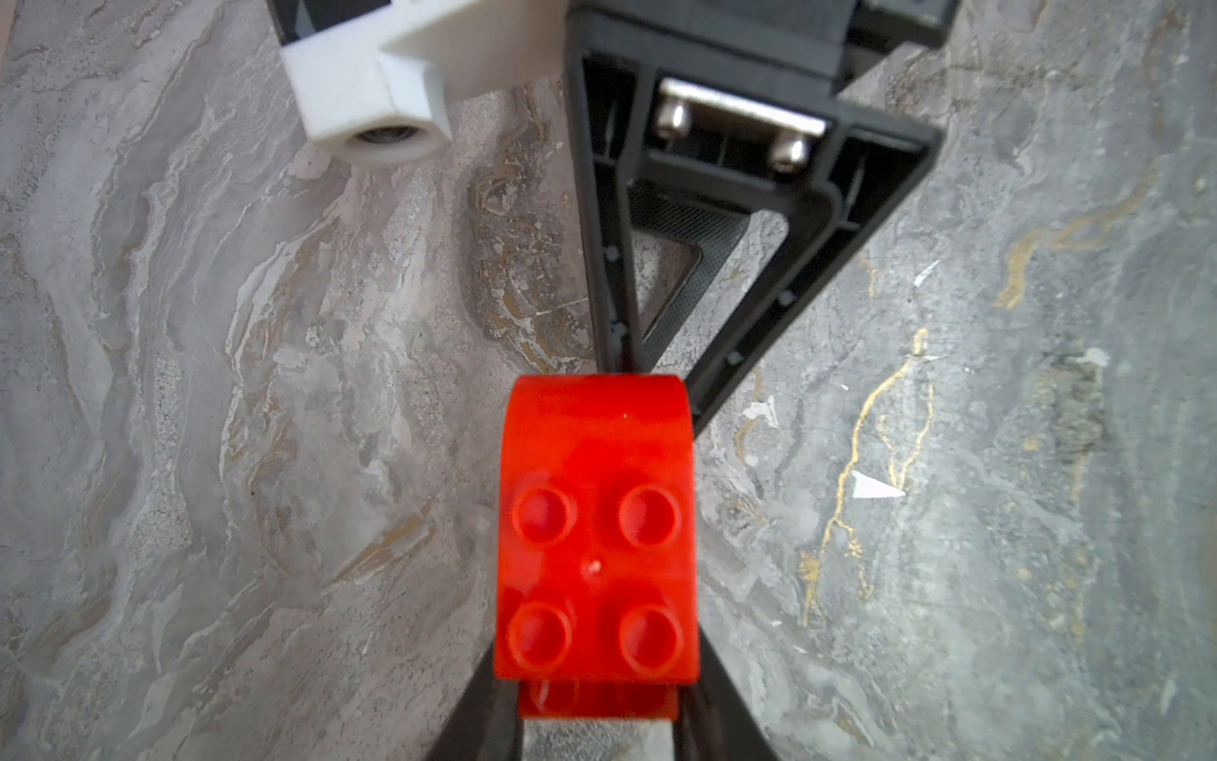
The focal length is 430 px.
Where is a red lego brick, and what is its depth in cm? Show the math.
Position in the image: (598, 553)
Endpoints: (499, 529), (693, 529)
Span in pixels = 693 - 499 = 194 px
Actual span: about 3.1 cm
Depth = focal length * actual span / span in pixels = 430 * 3.1 / 194 = 6.9 cm
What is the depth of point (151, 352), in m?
0.213
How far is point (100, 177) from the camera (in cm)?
22.9
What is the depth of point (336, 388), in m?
0.198
